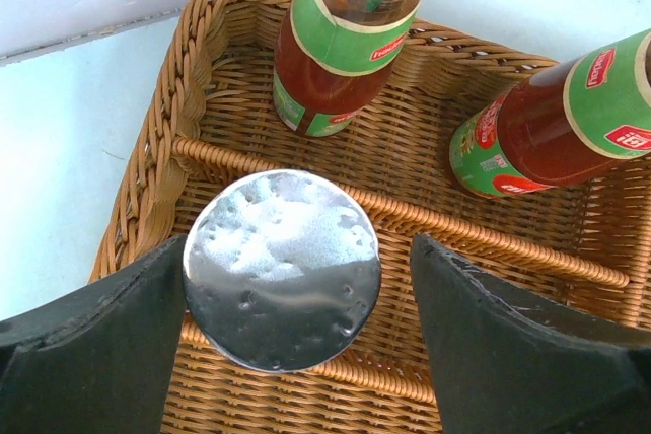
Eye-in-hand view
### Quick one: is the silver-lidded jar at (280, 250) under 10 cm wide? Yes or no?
yes

